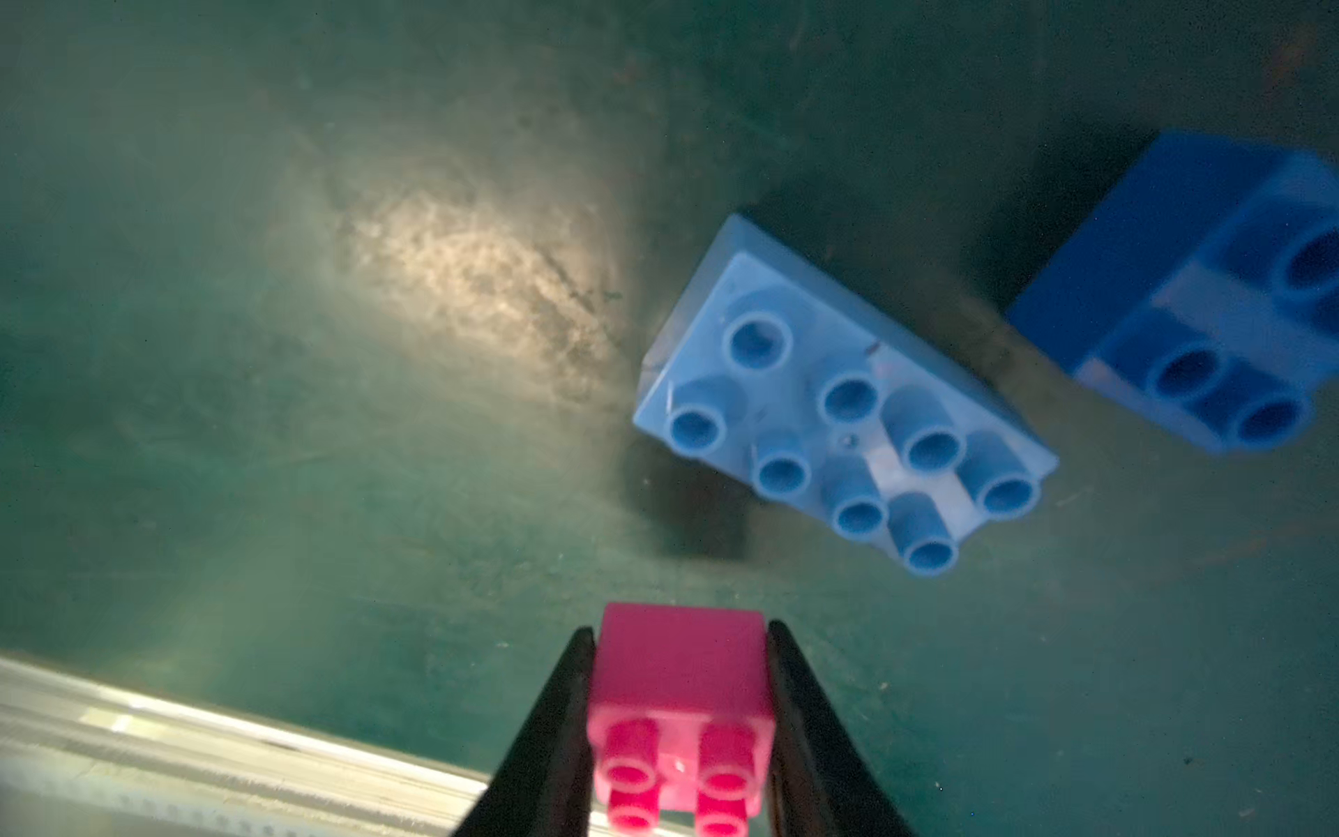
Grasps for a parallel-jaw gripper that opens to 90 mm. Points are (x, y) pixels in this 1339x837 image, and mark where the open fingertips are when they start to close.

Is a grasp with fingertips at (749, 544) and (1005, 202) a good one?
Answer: Yes

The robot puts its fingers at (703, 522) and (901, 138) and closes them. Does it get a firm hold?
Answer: Yes

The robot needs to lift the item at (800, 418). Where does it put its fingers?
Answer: [[751, 507], [950, 269]]

